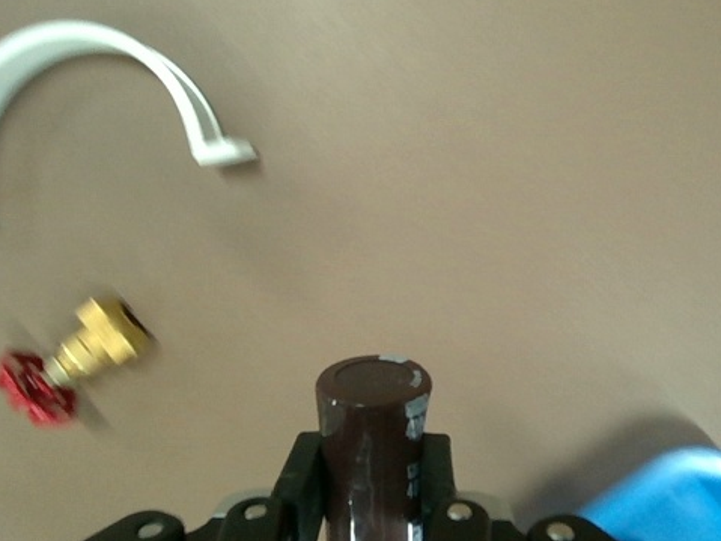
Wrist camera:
If I'm looking through this camera, how far away is the white clamp at <69, 39>?
0.344 meters

Looking at this photo, what's the depth of the spot at <578, 356>?
0.326 meters

camera distance: the spot at <450, 479> less than the spot at <486, 235>?
yep

Where along the depth axis is the red-and-brass valve at <69, 357>, counting from the camera?
0.347 meters

How far does the camera sit from the spot at <264, 33>?
0.338 meters

